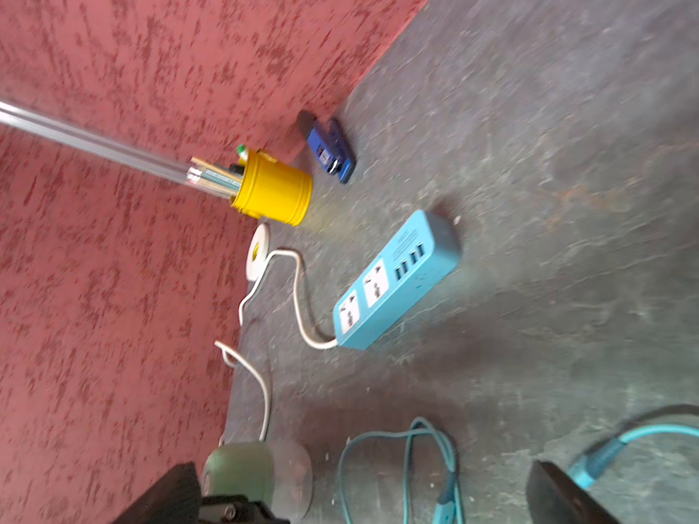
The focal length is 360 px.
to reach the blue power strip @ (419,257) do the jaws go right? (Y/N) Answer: Y
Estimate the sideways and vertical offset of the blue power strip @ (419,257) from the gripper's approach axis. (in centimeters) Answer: The sideways and vertical offset from the gripper's axis to the blue power strip @ (419,257) is 4.5 cm right and 2.7 cm down.
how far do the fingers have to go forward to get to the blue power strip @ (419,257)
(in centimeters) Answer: The gripper's remaining advance to be level with the blue power strip @ (419,257) is 21.5 cm.
